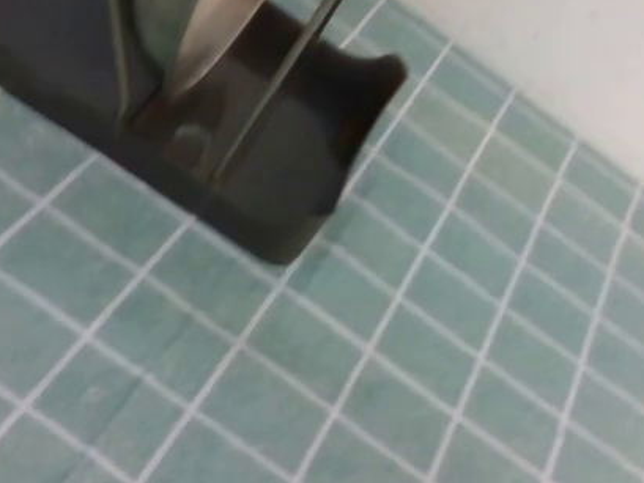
Of the two, the point at column 180, row 288 and the point at column 536, row 285, which is closest to the camera?
point at column 180, row 288
Report the depth value at the rack located at column 22, row 13. I need it in meters. Leave out the unit.
0.438
Who's farther from the camera here, the point at column 323, row 265 or the point at column 189, row 356?
point at column 323, row 265
I'd like to know how much farther the point at column 509, row 54 is than the point at column 10, row 131 from where the camera is. I need it in meters. Leave out the unit.
0.200
Checking: how far is the rack located at column 22, row 13 from the point at column 180, row 288? I need it in meters. Leave out the unit.
0.154
Tell me the distance between the point at column 10, row 131 and the point at column 536, row 285. I need it in meters. Leave out the unit.
0.267
The point at column 509, row 54 from the point at column 318, row 455, distance? I need it in meters. Leave out the unit.
0.321
